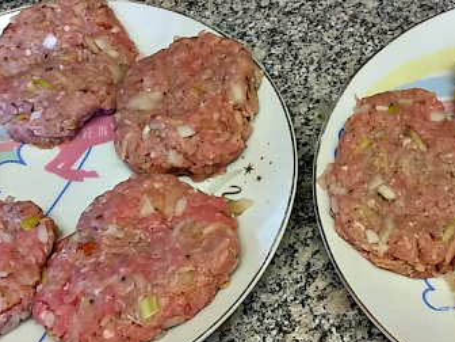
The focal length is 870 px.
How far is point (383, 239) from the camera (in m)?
0.421
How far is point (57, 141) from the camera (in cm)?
49.4
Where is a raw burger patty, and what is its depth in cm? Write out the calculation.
Position in the image: (137, 266)
Edge pixels: (48, 331), (224, 201)
Span in the image = sqrt((224 - 48)**2 + (331 - 201)**2) = 219 px
Physical span ~ 10.5 cm
Depth = focal length * physical span / span in the image = 870 * 10.5 / 219 = 41.7 cm
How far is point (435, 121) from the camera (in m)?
0.462
